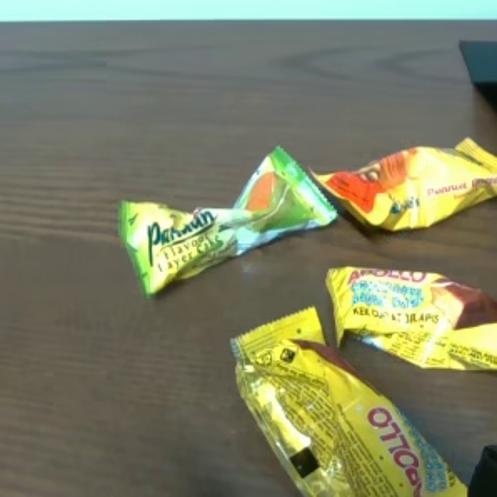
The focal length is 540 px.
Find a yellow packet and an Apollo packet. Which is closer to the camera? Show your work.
Yellow packet: pixel (374, 479), depth ≈ 19.9 cm
Apollo packet: pixel (419, 185), depth ≈ 31.1 cm
Depths: 19.9 < 31.1
Answer: yellow packet
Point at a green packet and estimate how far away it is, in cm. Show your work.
Pixel: (177, 240)
Edges: (129, 251), (308, 180)
Size in pixels = √((308 - 129)² + (251 - 180)²) = 193 px
True size ≈ 11.2 cm
Depth = focal length · true size / size in pixels = 540 · 11.2 / 193 = 31.3 cm
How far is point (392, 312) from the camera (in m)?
0.265
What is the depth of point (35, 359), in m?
0.279
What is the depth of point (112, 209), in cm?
36.0
